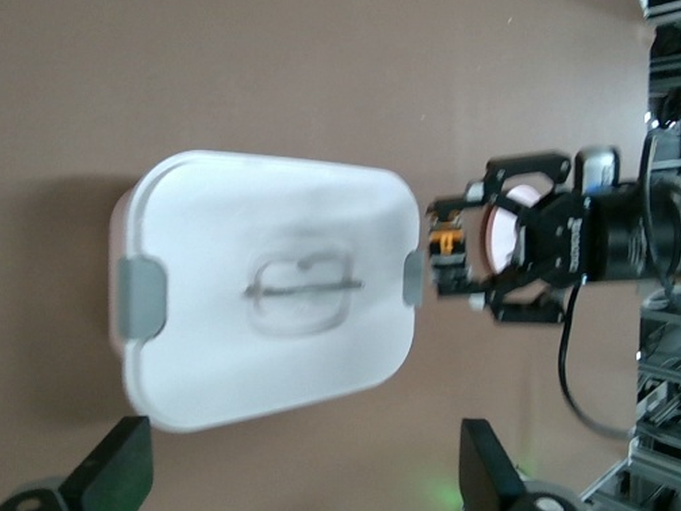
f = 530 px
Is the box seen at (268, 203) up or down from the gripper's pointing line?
up
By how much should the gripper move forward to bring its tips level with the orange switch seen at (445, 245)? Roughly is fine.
29 centimeters
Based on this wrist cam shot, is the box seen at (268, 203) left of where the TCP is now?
yes
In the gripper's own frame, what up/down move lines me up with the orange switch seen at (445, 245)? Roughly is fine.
4 centimeters up
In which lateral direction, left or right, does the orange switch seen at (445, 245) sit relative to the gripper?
right
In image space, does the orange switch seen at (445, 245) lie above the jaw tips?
yes
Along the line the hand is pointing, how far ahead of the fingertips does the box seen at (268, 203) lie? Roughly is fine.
32 centimeters
